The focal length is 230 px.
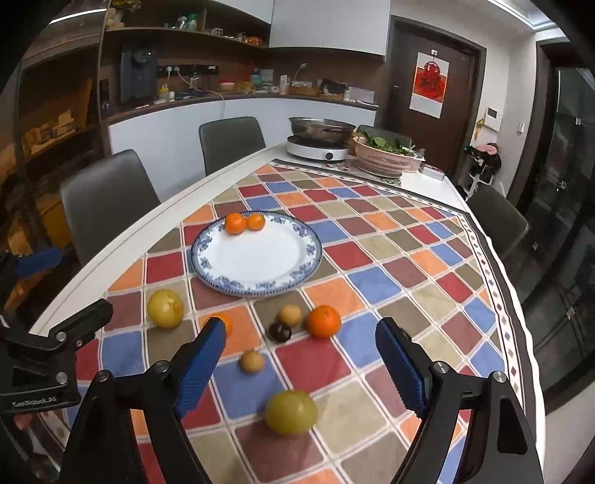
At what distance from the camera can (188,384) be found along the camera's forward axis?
0.066m

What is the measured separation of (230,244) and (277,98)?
1878 millimetres

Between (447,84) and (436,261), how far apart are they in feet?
7.470

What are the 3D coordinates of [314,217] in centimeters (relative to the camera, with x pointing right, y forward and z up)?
(2.9, 48.2, 8.2)

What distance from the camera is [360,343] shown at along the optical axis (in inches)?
10.33

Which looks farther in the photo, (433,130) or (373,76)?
(433,130)

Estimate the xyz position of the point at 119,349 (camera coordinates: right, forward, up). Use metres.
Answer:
(-0.233, 0.207, -0.120)

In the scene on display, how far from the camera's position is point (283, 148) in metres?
0.920

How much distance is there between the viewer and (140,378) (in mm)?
60

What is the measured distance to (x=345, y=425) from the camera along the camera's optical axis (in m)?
0.183

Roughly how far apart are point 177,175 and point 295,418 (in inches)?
48.44

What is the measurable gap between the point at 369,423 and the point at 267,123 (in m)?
1.991

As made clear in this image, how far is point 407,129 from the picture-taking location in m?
1.872

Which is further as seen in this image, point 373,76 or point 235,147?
point 373,76

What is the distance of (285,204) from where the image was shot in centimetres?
51.4

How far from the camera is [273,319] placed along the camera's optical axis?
0.280 m

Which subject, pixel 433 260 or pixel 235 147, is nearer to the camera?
pixel 433 260

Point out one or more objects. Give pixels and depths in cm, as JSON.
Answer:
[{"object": "blue-rimmed white plate", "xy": [260, 264], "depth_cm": 35.2}, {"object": "yellow-green fruit", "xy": [291, 411], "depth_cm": 16.0}, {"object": "yellow fruit", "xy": [165, 308], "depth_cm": 22.8}, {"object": "dark fruit", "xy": [279, 332], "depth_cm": 24.4}]
